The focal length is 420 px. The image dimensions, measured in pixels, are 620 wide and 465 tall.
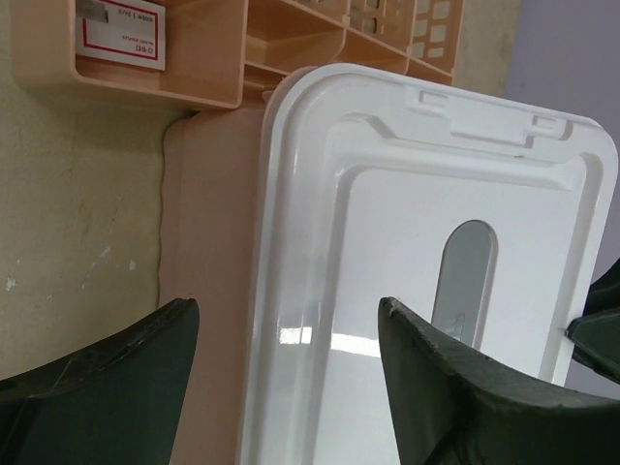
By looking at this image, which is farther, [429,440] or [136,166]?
[136,166]

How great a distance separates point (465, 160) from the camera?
0.20 metres

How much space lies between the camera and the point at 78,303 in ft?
0.87

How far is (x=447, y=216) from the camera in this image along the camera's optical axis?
0.666ft

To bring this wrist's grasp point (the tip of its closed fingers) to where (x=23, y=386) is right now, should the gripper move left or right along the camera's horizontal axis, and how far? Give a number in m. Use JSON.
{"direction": "left", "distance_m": 0.042}

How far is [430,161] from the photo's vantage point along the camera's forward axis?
19.4 cm

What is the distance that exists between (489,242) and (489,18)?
1.762ft

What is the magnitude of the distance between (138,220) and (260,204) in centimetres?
15.1

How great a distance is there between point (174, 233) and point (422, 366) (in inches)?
8.44

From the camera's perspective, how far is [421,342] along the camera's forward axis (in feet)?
0.32

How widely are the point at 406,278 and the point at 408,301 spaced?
0.041 feet

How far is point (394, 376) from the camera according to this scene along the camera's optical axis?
120mm

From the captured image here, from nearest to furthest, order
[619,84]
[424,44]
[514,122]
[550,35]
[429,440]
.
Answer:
1. [429,440]
2. [514,122]
3. [424,44]
4. [619,84]
5. [550,35]

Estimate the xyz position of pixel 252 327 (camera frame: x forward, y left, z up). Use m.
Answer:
(0.175, 0.024, -0.040)

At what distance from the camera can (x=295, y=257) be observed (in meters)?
0.17

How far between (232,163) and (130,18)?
112 mm

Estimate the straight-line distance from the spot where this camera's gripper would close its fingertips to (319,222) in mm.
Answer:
45

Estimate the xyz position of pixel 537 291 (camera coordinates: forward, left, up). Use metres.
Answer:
(0.241, -0.132, -0.034)

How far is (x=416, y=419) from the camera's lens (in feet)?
0.33

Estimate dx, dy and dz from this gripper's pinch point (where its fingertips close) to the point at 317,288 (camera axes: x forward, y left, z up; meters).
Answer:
(0.036, -0.011, 0.002)

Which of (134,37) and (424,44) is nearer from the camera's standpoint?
(134,37)

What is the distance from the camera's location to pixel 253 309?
0.17m

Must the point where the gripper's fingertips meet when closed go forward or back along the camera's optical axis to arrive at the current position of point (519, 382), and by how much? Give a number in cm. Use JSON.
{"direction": "back", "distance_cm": 7.2}

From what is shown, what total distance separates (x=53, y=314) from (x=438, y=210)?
235mm

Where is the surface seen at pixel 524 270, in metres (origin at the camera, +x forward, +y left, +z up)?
(0.233, -0.121, -0.022)

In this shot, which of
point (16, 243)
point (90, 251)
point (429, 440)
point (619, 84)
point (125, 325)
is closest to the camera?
point (429, 440)

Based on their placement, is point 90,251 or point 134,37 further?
point 90,251
